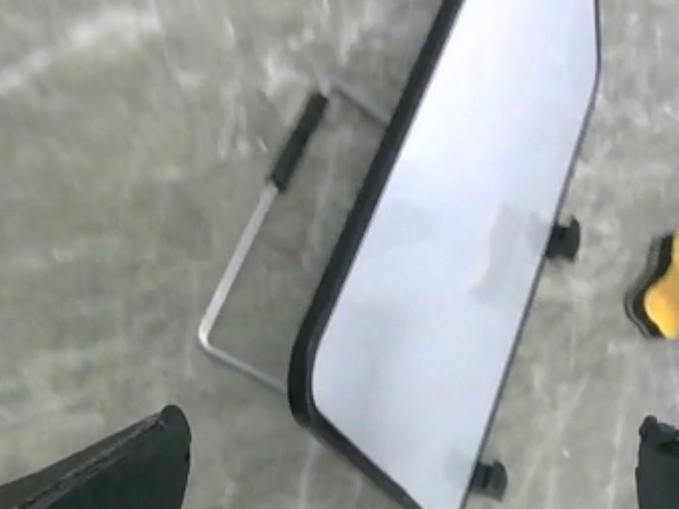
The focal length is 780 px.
What's the camera depth reading for the point at column 38, row 402 in centimeters? Round it. Don't use digits.
thirty-two centimetres
Estimate how far from the lens the point at column 468, row 340 is. Give it in centimeters. Round it. Don't use digits.
thirty-three centimetres
Which is closer to the camera if you compare the point at column 140, row 344 and the point at column 528, row 500?
the point at column 140, row 344
Please tell me the depth of the point at column 344, row 94 as seen from the camera. Give it in centimeters. Round it. Don't use digits.
forty-one centimetres
What's the as-the-crow-flies distance from the point at column 344, row 94 to the point at column 140, row 344 in centimeters? Round it. Don't use digits.
sixteen centimetres
Estimate the distance between the camera and the point at column 278, row 314. Give it in centimeters. Round it. Don't use digits.
thirty-seven centimetres
Less than 20 centimetres from the camera: is that where the point at column 278, row 306 is?
no
How far does the point at column 38, row 402 sit from the point at column 278, row 306 in centimeters? Round it. Don't use digits.
eleven centimetres
